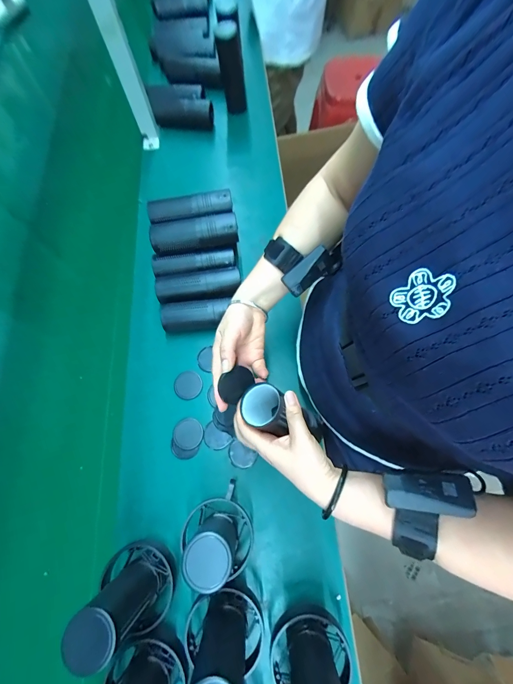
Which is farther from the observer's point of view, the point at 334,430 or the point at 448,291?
the point at 334,430

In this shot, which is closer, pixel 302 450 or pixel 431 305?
pixel 431 305

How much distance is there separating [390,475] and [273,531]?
275mm

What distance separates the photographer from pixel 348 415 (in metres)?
0.358

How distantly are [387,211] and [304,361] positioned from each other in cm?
27.0

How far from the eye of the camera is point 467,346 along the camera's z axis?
6.47 inches

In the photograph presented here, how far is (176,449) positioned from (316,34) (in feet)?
4.725

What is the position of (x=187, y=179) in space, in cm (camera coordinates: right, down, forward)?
(-21.0, -49.6, 89.1)

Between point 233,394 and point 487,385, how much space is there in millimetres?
275

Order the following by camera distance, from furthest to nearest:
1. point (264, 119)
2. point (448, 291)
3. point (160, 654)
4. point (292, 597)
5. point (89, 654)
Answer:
point (264, 119) → point (292, 597) → point (160, 654) → point (89, 654) → point (448, 291)

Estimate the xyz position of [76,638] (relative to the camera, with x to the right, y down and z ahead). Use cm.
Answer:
(-17.6, 29.0, 28.4)

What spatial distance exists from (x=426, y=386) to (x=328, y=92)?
1.756 metres

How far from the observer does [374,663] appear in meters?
0.719

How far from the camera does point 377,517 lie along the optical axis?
0.927 ft

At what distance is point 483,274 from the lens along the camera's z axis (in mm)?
166

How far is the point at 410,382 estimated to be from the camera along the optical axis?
197mm

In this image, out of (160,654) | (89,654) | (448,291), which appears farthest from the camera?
(160,654)

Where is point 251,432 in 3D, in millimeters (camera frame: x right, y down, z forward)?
(-6, 108, 348)

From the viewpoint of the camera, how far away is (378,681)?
68.7cm

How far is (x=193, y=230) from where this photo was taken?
21.60 inches

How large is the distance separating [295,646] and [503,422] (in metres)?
0.402

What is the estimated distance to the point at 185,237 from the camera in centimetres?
55.1

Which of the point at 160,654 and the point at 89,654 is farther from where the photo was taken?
the point at 160,654
